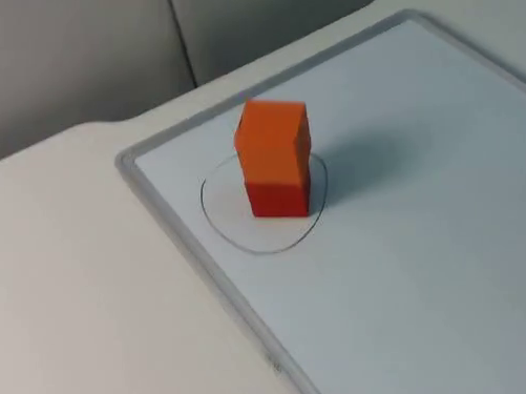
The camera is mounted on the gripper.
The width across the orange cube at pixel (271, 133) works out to 5.7 centimetres.
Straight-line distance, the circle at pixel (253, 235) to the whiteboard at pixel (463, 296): 18.9 centimetres.
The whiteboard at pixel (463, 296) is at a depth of 51.3 centimetres.
